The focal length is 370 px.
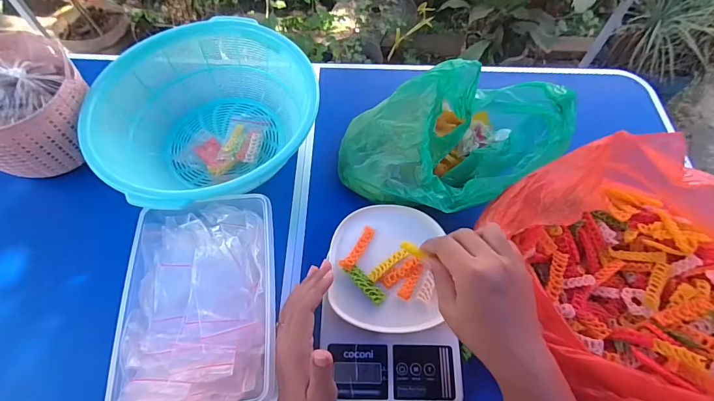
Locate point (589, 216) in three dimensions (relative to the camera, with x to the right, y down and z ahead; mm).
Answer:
(288, 20, 455)

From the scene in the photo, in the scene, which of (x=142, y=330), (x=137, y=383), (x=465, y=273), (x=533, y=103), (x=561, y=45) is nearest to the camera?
(x=465, y=273)

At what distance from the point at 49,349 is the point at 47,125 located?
0.27m

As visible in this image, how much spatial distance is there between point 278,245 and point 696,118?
1.86 metres

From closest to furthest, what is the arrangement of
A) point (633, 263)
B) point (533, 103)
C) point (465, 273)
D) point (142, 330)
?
point (465, 273), point (142, 330), point (633, 263), point (533, 103)

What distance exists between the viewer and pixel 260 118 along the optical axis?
1.947ft

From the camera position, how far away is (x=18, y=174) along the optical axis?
20.20 inches

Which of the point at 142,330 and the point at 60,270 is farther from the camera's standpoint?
the point at 60,270

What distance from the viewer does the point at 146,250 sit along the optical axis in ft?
1.39

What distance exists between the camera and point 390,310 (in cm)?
41.8

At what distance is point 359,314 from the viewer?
41.5 centimetres

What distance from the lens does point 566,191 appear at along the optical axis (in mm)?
381

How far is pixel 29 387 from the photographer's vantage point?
0.40 metres

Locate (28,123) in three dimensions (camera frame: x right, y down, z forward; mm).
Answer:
(-401, -94, 447)

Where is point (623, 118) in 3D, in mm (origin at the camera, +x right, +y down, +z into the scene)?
(477, -146, 655)

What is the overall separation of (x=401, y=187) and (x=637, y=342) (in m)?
0.30

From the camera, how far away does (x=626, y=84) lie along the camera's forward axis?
2.133 ft

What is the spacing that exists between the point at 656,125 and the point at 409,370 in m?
0.59

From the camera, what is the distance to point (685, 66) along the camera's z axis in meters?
1.28

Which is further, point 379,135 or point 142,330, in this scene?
point 379,135

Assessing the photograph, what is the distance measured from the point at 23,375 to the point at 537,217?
59.1 centimetres

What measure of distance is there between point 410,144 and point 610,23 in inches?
50.57

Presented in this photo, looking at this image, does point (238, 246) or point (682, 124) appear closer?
point (238, 246)
